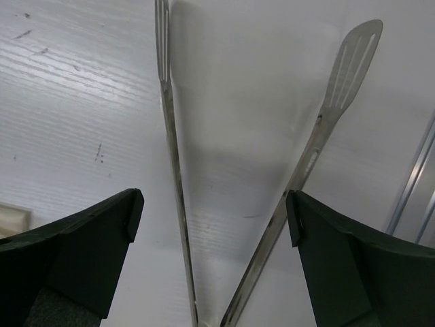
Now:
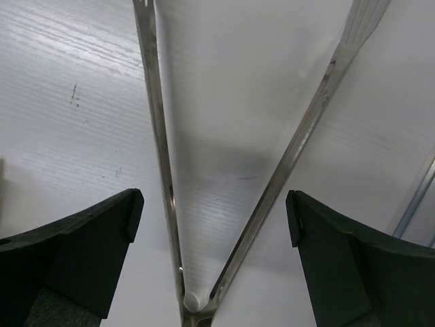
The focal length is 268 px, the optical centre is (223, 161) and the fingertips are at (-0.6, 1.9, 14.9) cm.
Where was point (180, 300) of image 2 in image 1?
[194, 326]
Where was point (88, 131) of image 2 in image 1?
[110, 183]
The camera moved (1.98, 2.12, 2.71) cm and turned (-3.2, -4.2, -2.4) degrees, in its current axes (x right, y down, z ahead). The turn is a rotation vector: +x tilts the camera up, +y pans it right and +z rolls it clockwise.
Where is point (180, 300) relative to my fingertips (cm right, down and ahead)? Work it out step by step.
Match in image 1: (194, 326)
Lens distortion: small
Without the rotation = (194, 326) rotated by (3.2, 4.2, 2.4) degrees = (208, 304)
Shift in x = 208 - 180 = 28 px
Pixels from centre = 208 - 223 = -15 px
Depth = (focal length * move right - pixels from centre * move ahead) / shift = (268 * 1.98 - (-15) * 2.71) / 28 = (530.64 - (-40.65)) / 28 = 571.29 / 28 = 20.4 cm
Right of the camera = (x - centre x) * depth / focal length = (180 - 223) * 20.4 / 268 = -3.3 cm
Down from the camera = (y - centre y) * depth / focal length = (300 - 161) * 20.4 / 268 = 10.6 cm
Offset = (right, down, depth) - fingertips = (-3.3, 10.6, 20.4) - (-0.6, 1.9, 14.9) = (-2.7, 8.7, 5.5) cm
Between the fingers? no
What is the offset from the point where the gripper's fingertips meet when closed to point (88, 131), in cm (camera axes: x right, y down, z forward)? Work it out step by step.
Match in image 1: (110, 183)
Lens distortion: small
Without the rotation = (110, 183) rotated by (3.2, 4.2, 2.4) degrees = (132, 163)
Shift in x = 132 - 88 = 44 px
Pixels from centre = 132 - 223 = -91 px
Depth = (focal length * move right - pixels from centre * move ahead) / shift = (268 * 1.98 - (-91) * 2.71) / 44 = (530.64 - (-246.61)) / 44 = 777.25 / 44 = 17.7 cm
Right of the camera ≈ -9.1 cm
Down from the camera ≈ -2.0 cm
Offset = (right, down, depth) - fingertips = (-9.1, -2.0, 17.7) - (-0.6, 1.9, 14.9) = (-8.5, -3.9, 2.8) cm
Between the fingers? no
